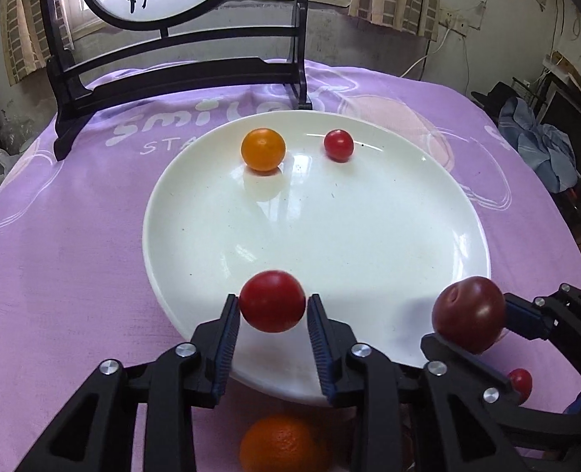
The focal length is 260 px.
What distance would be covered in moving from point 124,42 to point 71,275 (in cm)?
94.5

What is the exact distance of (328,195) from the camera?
8.23 inches

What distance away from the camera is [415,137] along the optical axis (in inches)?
11.07

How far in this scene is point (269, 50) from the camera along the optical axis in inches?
29.45

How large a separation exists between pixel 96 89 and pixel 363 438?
43.9cm

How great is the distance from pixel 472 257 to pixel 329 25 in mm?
928

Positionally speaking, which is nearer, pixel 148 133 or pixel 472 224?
pixel 472 224

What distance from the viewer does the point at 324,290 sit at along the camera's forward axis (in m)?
0.16

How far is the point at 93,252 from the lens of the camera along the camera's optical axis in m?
0.16

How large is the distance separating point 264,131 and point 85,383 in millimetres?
204

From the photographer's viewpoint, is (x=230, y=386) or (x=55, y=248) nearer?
(x=230, y=386)

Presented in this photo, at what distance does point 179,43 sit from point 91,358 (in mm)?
339

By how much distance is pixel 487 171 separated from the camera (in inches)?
10.38

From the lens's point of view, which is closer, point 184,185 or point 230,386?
point 230,386

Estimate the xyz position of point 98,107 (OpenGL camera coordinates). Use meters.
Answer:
(-0.275, 0.191, -0.260)

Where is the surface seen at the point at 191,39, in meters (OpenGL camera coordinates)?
(-0.115, 0.241, -0.227)

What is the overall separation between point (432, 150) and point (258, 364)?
0.982ft

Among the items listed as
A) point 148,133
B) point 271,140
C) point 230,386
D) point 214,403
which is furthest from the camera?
point 148,133

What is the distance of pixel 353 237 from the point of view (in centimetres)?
18.7

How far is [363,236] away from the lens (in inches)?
7.41

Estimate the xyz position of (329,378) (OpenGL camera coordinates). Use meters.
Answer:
(0.013, -0.045, -0.072)

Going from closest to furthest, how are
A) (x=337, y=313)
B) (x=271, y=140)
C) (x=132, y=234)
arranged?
(x=337, y=313), (x=132, y=234), (x=271, y=140)

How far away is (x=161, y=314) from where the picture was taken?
0.14 m
